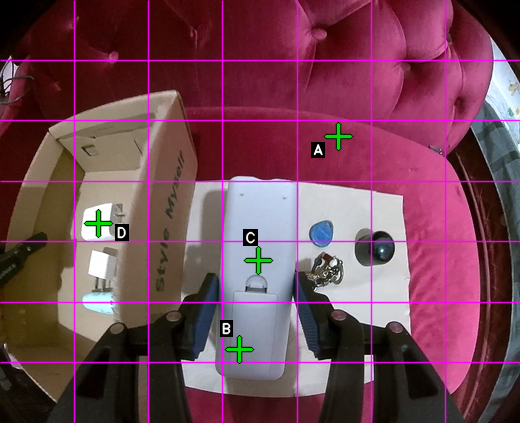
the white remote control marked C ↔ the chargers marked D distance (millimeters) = 199
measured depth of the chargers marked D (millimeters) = 180
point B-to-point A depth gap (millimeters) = 172
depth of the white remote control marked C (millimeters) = 113
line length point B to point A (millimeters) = 311
